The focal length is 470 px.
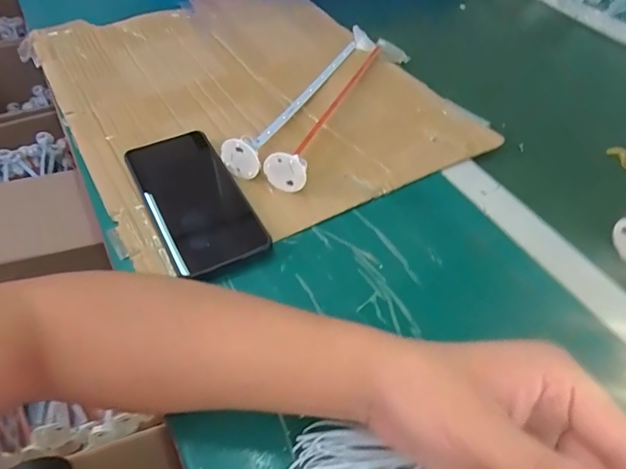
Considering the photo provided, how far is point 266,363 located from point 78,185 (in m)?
0.852

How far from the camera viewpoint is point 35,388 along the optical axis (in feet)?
0.857

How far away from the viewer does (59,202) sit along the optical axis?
95.5 centimetres

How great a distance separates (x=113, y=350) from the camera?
0.796 ft

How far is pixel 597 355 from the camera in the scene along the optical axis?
335 mm

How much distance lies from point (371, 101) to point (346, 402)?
0.366 m

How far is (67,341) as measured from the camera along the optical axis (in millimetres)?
245

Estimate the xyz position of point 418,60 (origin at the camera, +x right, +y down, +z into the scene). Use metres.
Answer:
(0.196, -0.321, 0.868)

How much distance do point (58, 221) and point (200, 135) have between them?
661mm

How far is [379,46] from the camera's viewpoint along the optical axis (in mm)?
601

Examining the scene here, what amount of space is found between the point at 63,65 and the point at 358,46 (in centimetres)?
34.3

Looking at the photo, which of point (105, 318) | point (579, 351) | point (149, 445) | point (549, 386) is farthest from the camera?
point (149, 445)

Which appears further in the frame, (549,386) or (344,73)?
(344,73)

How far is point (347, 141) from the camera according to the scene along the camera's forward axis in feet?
1.523

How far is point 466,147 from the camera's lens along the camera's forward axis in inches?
18.67

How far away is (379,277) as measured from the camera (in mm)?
366

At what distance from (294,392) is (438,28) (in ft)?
2.587

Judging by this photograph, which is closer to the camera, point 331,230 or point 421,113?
point 331,230

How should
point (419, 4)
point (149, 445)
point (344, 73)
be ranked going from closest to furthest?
point (344, 73) → point (149, 445) → point (419, 4)

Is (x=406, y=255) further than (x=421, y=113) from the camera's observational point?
No

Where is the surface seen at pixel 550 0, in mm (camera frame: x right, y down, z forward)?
(375, -369, 742)

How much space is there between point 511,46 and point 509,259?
65.7 cm

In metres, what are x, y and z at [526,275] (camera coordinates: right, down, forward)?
(0.172, 0.033, 0.379)
